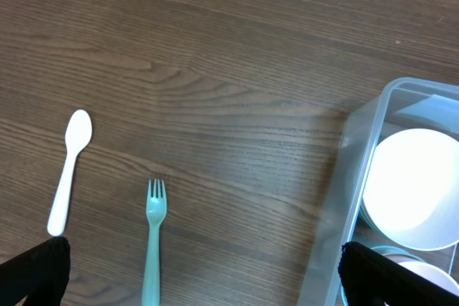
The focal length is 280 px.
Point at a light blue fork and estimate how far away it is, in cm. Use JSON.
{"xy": [156, 199], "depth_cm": 33.9}
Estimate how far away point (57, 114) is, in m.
0.358
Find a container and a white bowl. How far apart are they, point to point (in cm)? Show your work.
Container: at (419, 103), depth ≈ 27.4 cm
White bowl: at (421, 194), depth ≈ 30.7 cm
Difference in the image plane ≈ 10.0 cm
Depth difference = 30.7 - 27.4 = 3.3 cm
Straight-line distance = √(difference in the image plane² + depth difference²) = √(10.0² + 3.3²) = 10.5 cm
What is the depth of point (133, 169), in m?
0.349
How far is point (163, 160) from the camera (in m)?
0.349
